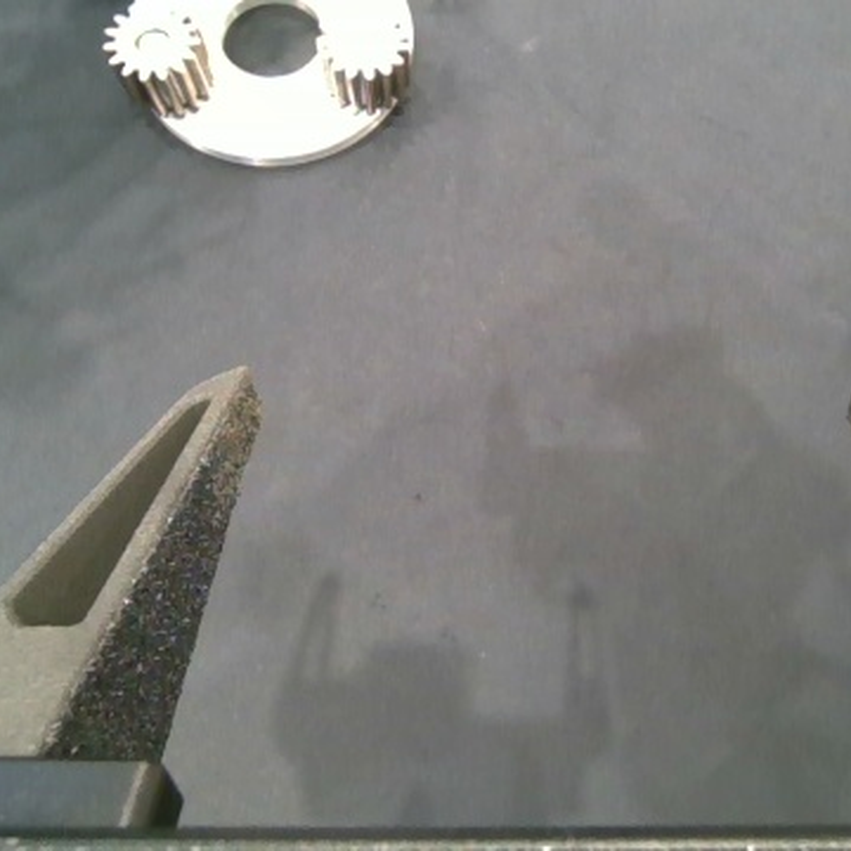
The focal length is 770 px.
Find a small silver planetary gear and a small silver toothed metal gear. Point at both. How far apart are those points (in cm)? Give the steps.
Small silver planetary gear: at (254, 119), depth ≈ 36.5 cm
Small silver toothed metal gear: at (365, 48), depth ≈ 35.2 cm
Difference in the image plane ≈ 6.2 cm
Depth difference = 36.5 − 35.2 = 1.3 cm
Distance = √(difference in the image plane² + depth difference²) = √(6.2² + 1.3²) = 6.3 cm
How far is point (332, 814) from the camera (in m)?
0.295
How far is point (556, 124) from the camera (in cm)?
38.1
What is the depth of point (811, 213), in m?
0.376
